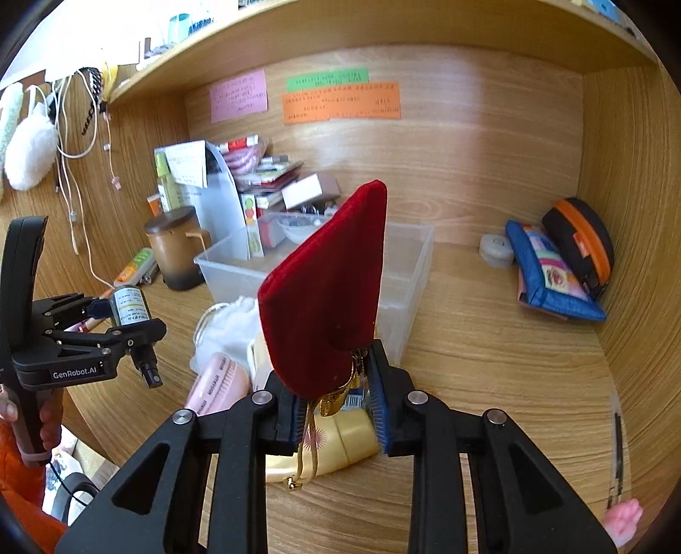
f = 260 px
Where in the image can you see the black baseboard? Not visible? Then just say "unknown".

unknown

How much distance separates the camera from the spot at pixel (245, 264)? Tell me briefly.

That's 37.9 centimetres.

what is distance of the spot at pixel (269, 307) to the camera
Tell me briefly.

Roughly 5.8 centimetres from the viewpoint.

